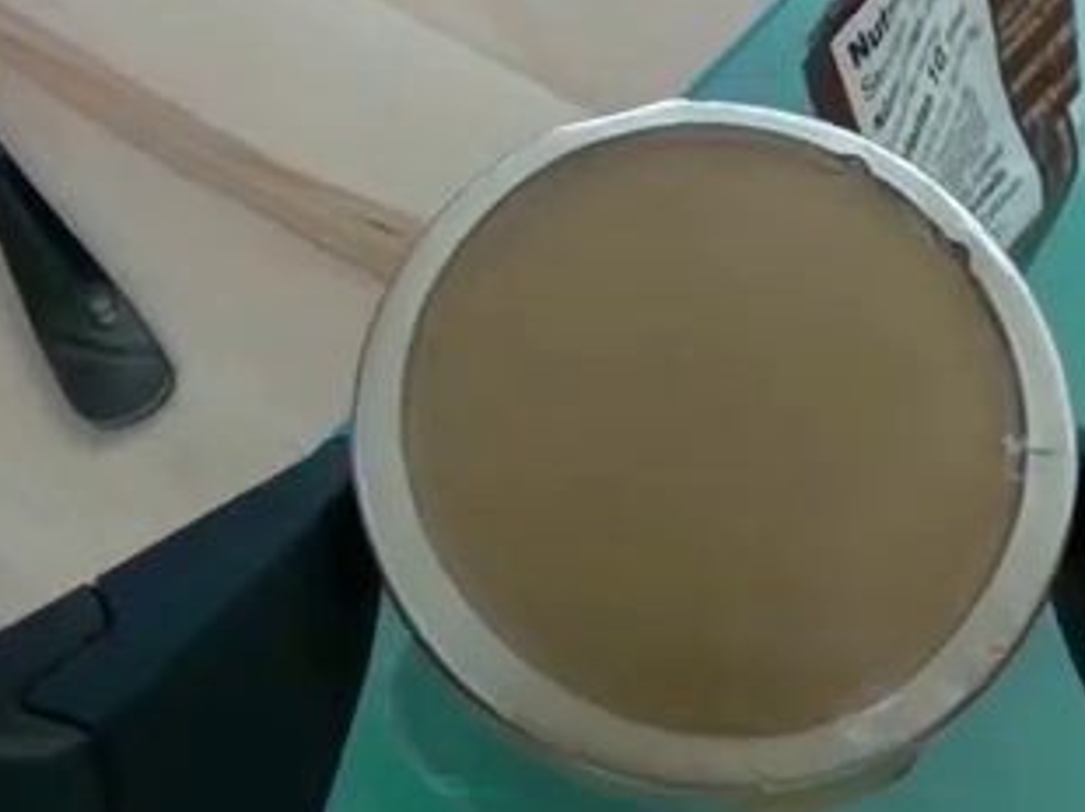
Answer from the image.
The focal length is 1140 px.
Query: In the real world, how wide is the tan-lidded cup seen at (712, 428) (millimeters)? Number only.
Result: 56
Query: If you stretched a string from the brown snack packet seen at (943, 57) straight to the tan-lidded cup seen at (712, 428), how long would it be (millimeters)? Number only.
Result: 69
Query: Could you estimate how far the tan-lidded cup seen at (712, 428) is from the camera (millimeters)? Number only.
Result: 91
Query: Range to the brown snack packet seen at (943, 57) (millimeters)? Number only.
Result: 138
